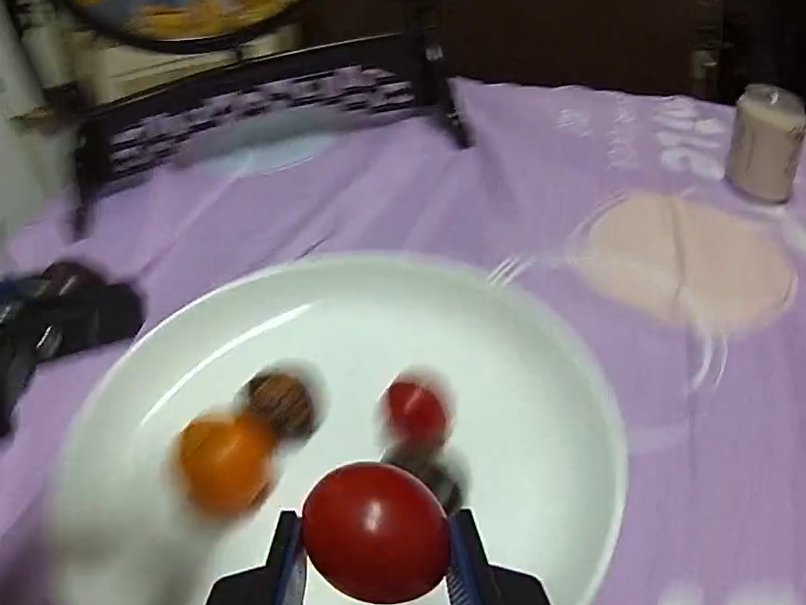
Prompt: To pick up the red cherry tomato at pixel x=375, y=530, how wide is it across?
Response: 3.0 cm.

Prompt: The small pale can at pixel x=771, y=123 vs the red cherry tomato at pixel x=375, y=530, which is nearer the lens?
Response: The red cherry tomato.

